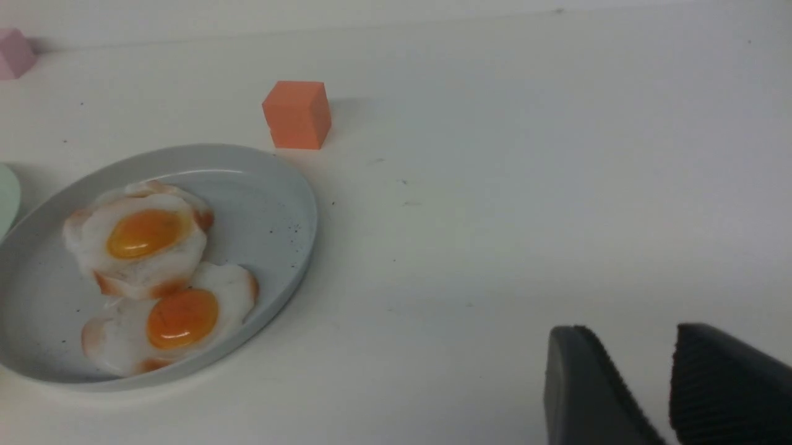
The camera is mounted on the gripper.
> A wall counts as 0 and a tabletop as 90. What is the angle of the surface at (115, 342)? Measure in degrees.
83°
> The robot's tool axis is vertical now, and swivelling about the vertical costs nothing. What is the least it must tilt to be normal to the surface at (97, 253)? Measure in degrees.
11°
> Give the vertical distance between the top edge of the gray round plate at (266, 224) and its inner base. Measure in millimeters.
17 mm
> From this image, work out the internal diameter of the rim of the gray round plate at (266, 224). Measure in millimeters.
180 mm
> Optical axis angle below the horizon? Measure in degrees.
43°
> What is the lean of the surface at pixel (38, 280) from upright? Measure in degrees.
80°
